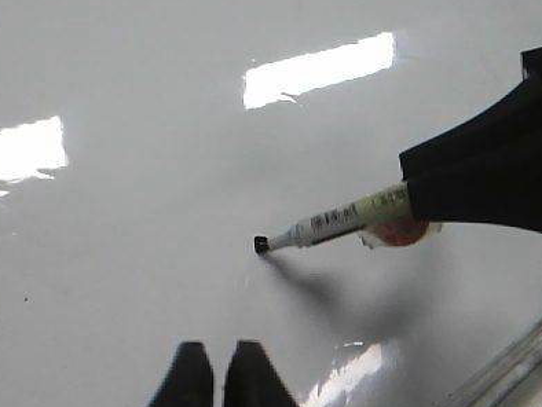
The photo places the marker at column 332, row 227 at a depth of 32.7cm.
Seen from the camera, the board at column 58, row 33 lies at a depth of 32.7cm.
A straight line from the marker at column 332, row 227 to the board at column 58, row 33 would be 16.4cm long.
